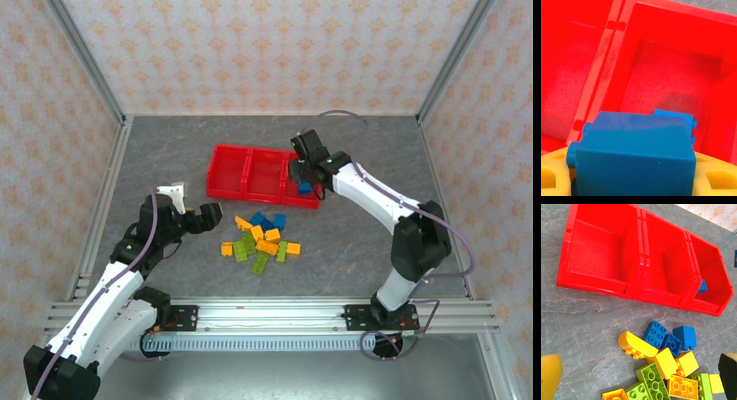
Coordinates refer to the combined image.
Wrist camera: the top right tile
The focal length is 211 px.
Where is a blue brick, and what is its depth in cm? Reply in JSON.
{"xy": [634, 159], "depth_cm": 6.5}
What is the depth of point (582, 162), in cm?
6.7
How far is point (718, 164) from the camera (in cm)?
7.5
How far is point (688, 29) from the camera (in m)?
0.199
